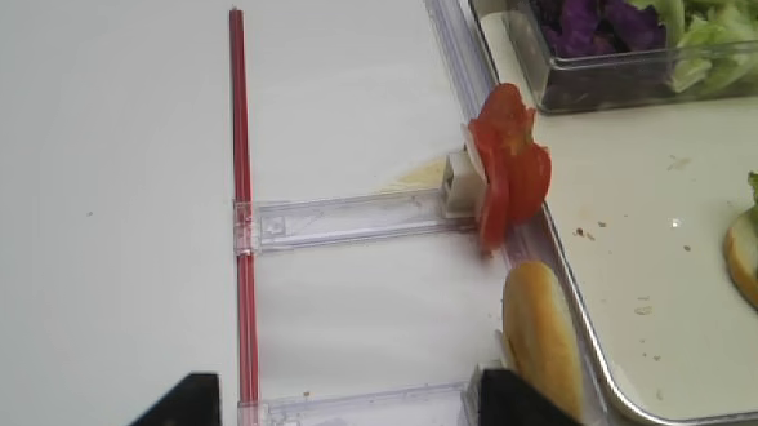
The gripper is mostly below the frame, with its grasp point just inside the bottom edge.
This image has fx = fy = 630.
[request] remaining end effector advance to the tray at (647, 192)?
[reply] about 11.6 in
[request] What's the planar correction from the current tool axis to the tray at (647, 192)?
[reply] 7.7 in right; 1.3 in down
